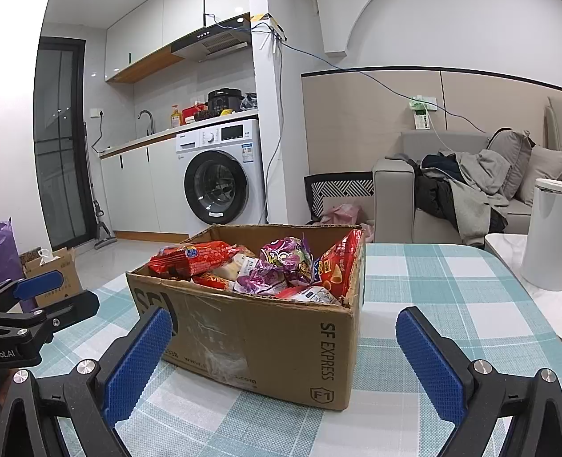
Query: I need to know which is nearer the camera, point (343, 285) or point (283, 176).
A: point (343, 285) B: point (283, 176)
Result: A
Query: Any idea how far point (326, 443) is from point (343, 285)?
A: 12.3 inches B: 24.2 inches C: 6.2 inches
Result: C
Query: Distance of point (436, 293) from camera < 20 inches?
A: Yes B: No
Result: A
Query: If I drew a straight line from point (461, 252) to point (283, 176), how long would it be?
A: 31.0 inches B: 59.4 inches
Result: B
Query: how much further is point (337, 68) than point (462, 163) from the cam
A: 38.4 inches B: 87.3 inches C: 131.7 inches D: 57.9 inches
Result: A
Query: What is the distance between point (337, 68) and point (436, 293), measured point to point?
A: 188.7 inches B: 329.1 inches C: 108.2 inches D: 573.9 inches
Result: C
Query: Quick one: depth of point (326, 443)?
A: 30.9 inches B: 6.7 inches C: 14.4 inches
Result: B
